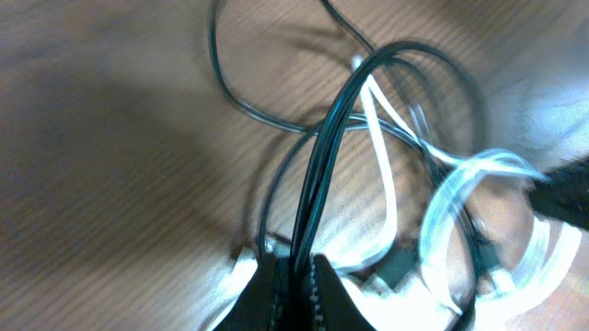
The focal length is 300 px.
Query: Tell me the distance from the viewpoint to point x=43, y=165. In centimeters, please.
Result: 13.3 cm.
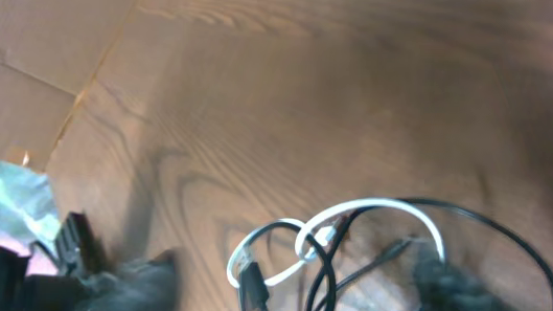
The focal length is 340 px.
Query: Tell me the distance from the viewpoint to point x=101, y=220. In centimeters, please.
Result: 53.8 cm.
